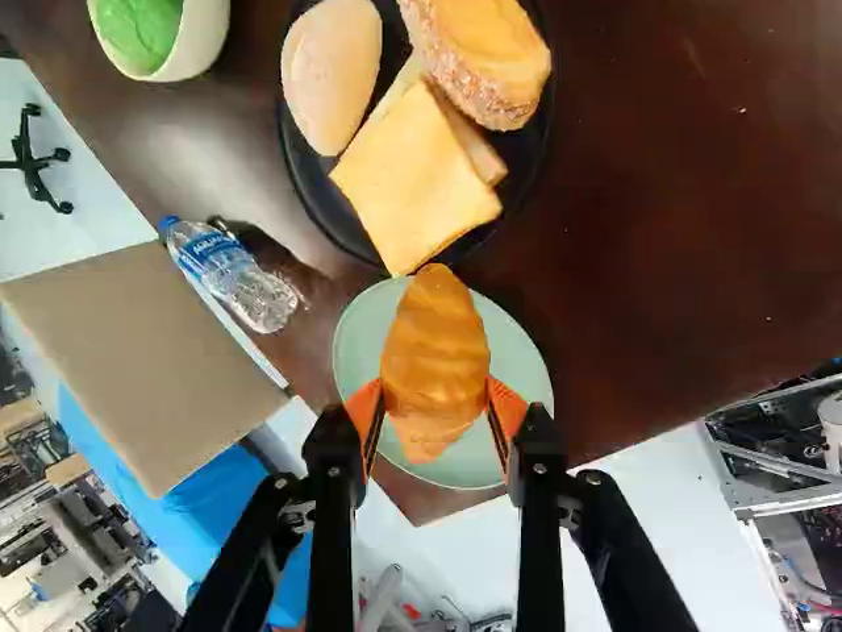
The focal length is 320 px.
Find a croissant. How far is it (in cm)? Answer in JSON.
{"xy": [437, 358], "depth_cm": 16.4}
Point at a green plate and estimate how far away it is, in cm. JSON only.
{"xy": [469, 466], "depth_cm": 37.3}
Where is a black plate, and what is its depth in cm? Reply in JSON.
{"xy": [521, 148], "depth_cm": 24.3}
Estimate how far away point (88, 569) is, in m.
3.513
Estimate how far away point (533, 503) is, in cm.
11.1
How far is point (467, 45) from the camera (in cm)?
18.7
